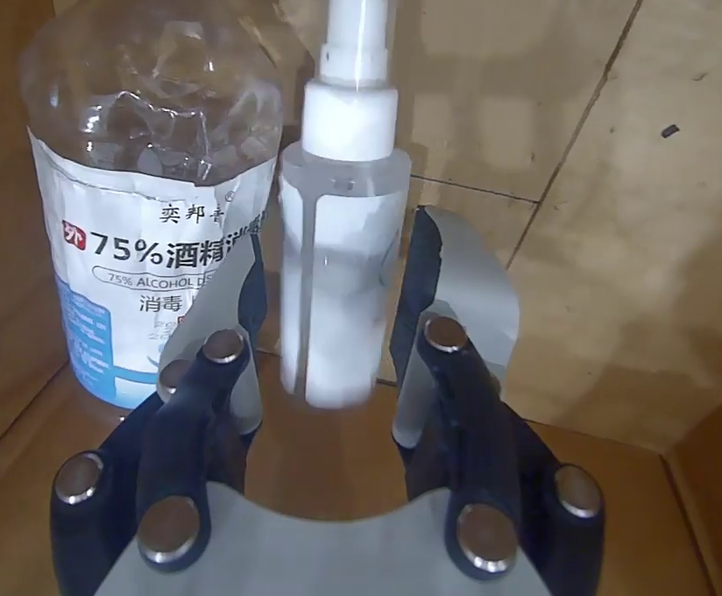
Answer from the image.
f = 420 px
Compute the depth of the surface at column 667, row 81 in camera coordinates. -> 0.112 m
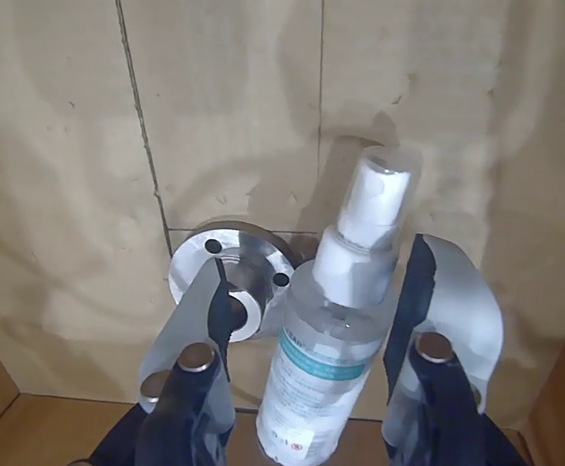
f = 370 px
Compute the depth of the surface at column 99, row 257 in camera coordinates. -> 0.178 m
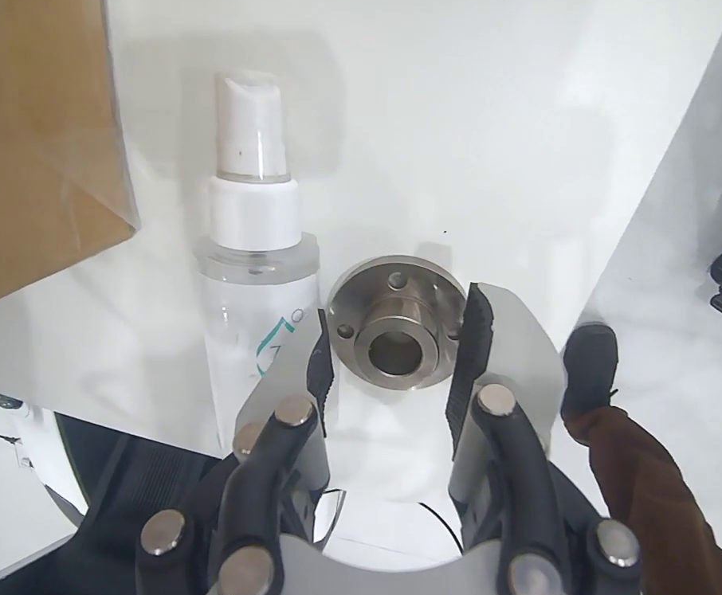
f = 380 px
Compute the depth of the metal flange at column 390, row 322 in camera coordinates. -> 0.123 m
